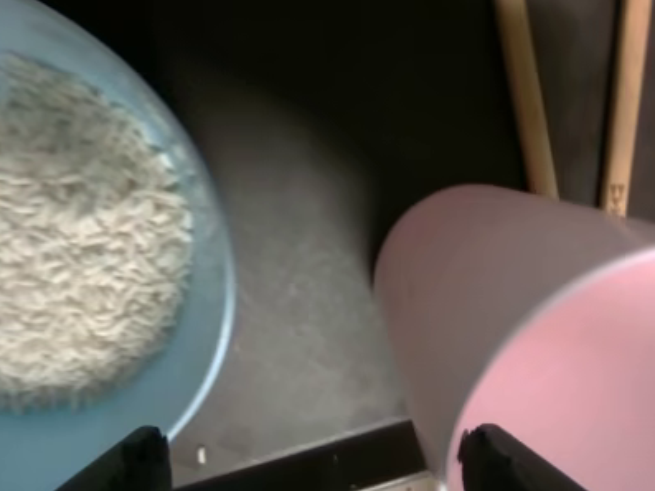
### How far apart are the spot at x=66, y=465 and the spot at x=540, y=32 in real space, point to point? No need to be exact.
0.17 m

### I want to know how far the spot at x=137, y=112 is from the spot at x=609, y=485. No need to be exact.
0.15 m

### What's the camera depth reading for the spot at x=218, y=121? No need to be exact.
0.15 m

### depth from camera for the spot at x=174, y=142
No need to be exact.
0.14 m

### Distance of the spot at x=609, y=485 from the lens? No need to be exact.
0.13 m

### Which of the spot at x=66, y=465 and the spot at x=540, y=32 is the camera farther from?
the spot at x=540, y=32

